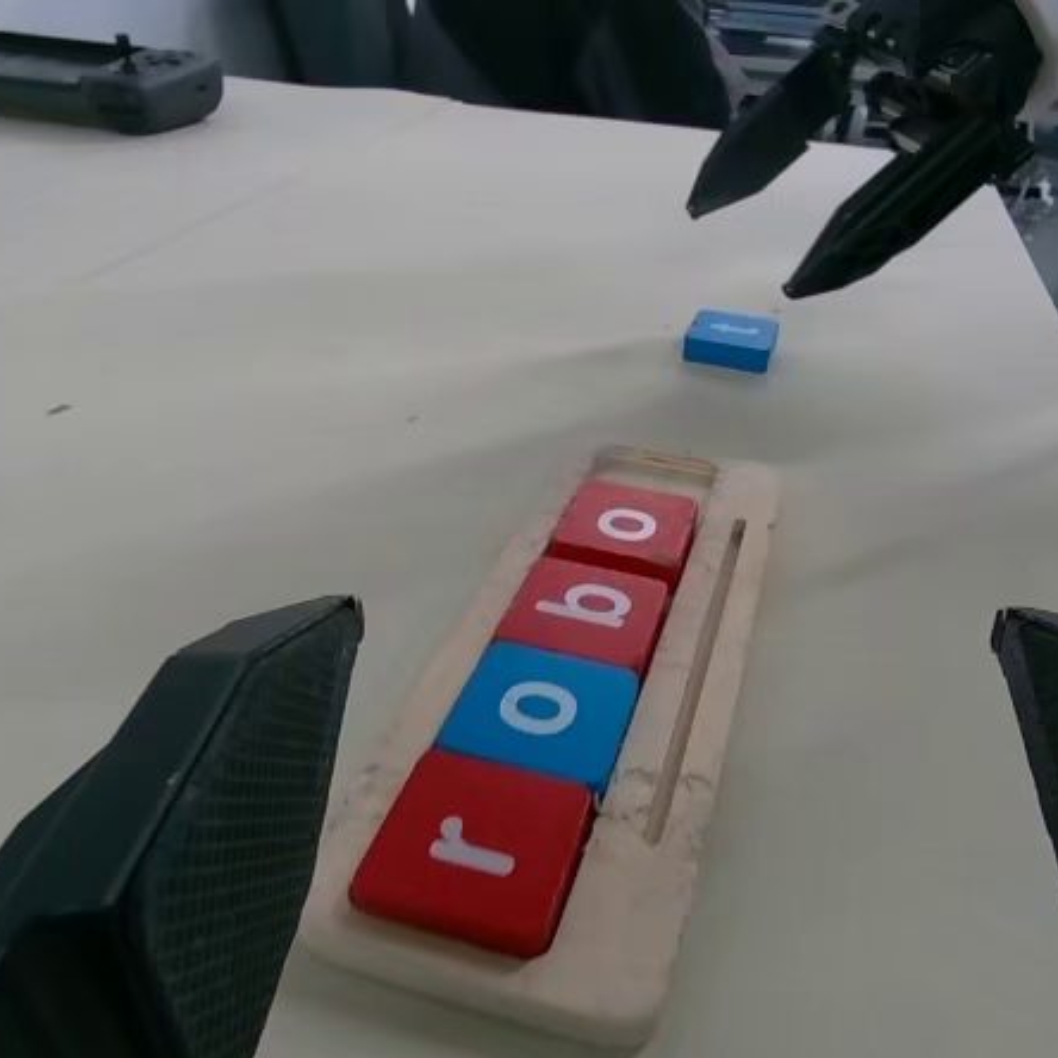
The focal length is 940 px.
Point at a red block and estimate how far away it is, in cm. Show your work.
Location: (475, 851)
Edges: (383, 823), (574, 877)
Span in pixels = sqrt((574 - 383)^2 + (877 - 823)^2) = 198 px
True span ≈ 3.5 cm
Distance from the camera = focal length * true span / span in pixels = 940 * 3.5 / 198 = 16.6 cm
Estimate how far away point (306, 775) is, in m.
0.09
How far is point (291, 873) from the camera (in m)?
0.08
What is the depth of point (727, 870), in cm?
17.9
